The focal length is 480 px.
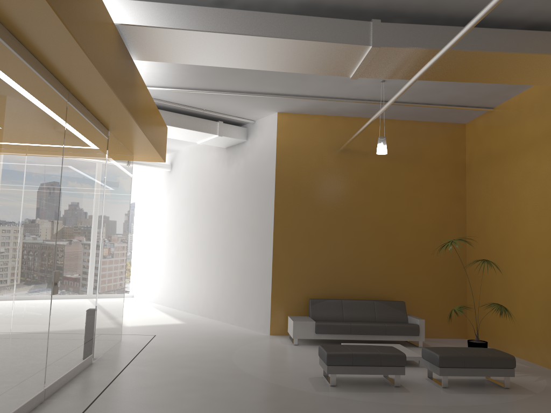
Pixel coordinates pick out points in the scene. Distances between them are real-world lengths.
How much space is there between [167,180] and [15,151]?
1042 centimetres

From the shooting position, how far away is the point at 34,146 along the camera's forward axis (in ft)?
14.5

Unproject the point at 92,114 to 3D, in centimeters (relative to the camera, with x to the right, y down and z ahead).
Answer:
(-235, -118, 613)

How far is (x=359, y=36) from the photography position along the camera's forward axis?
18.1ft

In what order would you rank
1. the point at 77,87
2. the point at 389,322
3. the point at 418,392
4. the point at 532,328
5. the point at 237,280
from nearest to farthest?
the point at 77,87
the point at 418,392
the point at 532,328
the point at 389,322
the point at 237,280

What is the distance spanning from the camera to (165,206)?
1433cm

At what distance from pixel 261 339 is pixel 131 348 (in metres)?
2.41

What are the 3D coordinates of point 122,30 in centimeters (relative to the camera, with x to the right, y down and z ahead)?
(-173, -200, 541)

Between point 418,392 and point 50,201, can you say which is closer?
point 50,201

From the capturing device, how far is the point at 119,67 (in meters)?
5.39

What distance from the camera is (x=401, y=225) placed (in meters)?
9.84

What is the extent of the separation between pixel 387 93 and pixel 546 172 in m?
2.88

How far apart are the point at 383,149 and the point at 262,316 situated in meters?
4.19

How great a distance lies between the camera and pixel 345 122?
9940 mm

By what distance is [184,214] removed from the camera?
13.2 meters

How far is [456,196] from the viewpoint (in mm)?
10008

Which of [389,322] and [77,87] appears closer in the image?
[77,87]

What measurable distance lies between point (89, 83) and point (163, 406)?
3418 mm

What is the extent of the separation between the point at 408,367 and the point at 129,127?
5.30m

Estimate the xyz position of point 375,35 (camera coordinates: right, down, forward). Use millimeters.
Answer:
(1157, -1975, 5500)

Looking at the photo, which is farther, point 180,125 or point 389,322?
point 180,125

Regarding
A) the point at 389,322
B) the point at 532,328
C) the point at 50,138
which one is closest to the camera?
the point at 50,138

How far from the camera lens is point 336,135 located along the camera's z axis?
9.90 metres
